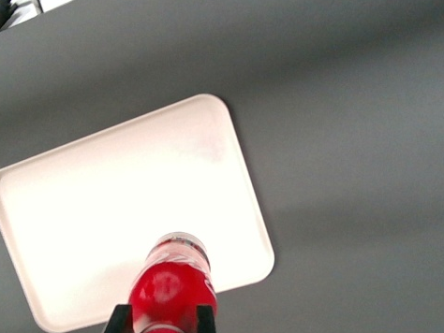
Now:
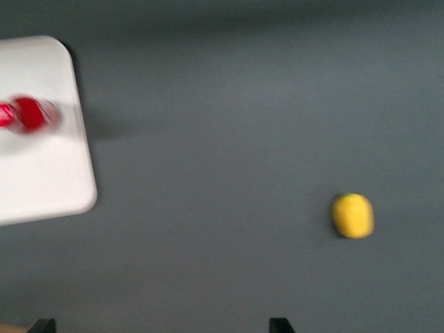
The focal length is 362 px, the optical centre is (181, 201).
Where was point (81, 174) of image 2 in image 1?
[254, 235]
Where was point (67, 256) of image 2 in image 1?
[248, 330]
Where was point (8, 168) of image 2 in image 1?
hidden
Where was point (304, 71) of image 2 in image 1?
out of view
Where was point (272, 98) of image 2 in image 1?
out of view
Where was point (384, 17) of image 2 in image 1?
out of view
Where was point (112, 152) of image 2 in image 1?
[286, 205]
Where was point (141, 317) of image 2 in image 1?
out of view
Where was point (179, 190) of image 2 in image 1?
[375, 236]
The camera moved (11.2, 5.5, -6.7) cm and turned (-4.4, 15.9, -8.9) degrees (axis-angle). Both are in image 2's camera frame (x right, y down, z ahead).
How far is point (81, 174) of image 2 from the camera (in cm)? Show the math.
Match in image 1: (254, 235)
Lens distortion: small
With the camera's turn undone = (254, 235) rotated by (4.4, -15.9, 8.9) degrees = (149, 210)
Disparity in x = 149 - 81 = 68 px
Pixels from centre = 149 - 181 = -32 px
Depth = (focal length * move right - pixels from centre * move ahead) / disparity = (362 * 11.2 - (-32) * (-6.7)) / 68 = (4054.4 - 214.4) / 68 = 3840 / 68 = 56.5 cm
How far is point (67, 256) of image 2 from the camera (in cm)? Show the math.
Match in image 1: (248, 330)
Lens distortion: small
With the camera's turn undone = (248, 330) rotated by (4.4, -15.9, 8.9) degrees = (129, 300)
Disparity in x = 129 - 67 = 62 px
Pixels from centre = 129 - 181 = -52 px
Depth = (focal length * move right - pixels from centre * move ahead) / disparity = (362 * 11.2 - (-52) * (-6.7)) / 62 = (4054.4 - 348.4) / 62 = 3706 / 62 = 59.8 cm
